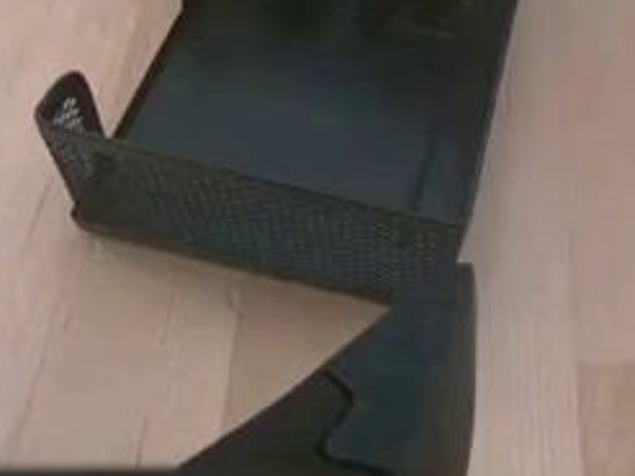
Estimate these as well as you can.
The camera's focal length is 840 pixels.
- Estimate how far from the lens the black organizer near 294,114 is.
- 26.1 cm
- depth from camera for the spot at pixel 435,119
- 25.8 cm
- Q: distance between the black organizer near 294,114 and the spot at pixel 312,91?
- 1.0 cm
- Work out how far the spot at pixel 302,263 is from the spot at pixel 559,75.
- 11.2 cm
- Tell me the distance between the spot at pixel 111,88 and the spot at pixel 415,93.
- 9.3 cm
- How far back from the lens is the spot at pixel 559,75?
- 27.1 cm
